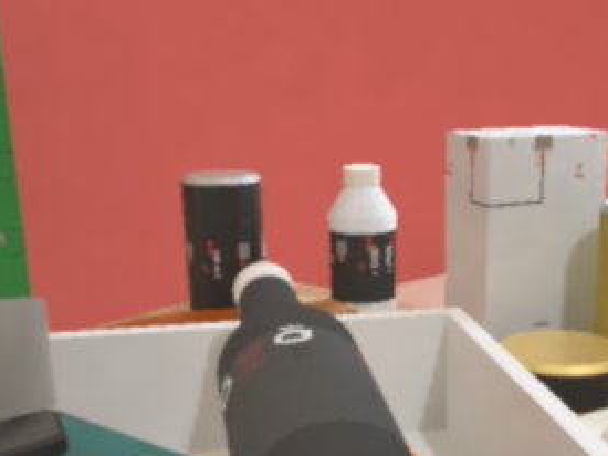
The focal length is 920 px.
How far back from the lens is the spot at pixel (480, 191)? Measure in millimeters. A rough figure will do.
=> 621 millimetres
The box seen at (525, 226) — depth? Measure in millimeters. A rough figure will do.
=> 626 millimetres
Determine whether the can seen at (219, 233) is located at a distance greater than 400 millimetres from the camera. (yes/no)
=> yes
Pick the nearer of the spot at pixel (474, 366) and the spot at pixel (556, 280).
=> the spot at pixel (474, 366)
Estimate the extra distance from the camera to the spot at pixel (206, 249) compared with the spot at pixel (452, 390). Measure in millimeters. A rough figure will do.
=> 253 millimetres
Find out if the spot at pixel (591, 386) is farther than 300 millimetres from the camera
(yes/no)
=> yes
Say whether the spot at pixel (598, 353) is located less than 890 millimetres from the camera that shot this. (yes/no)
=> yes
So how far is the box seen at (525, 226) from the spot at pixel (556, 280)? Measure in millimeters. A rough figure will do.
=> 49 millimetres
